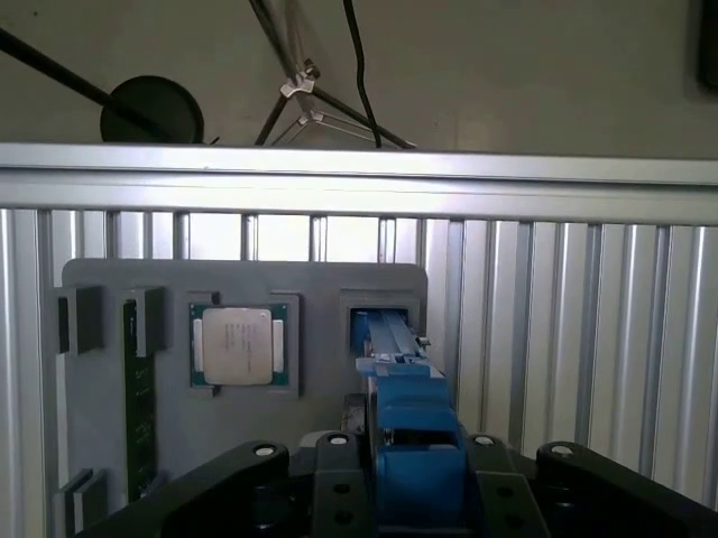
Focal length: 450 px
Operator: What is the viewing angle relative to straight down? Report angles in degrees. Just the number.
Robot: 2
